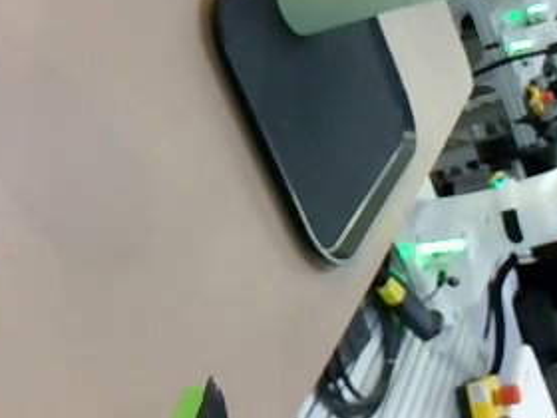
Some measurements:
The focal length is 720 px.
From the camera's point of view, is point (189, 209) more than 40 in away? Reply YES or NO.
NO.
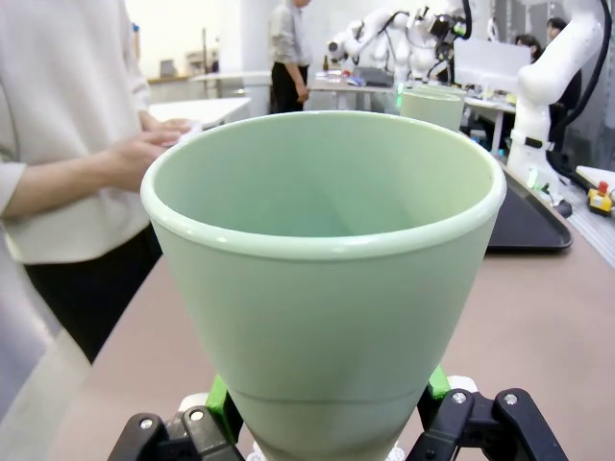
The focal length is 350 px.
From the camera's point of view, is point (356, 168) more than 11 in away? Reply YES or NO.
NO.
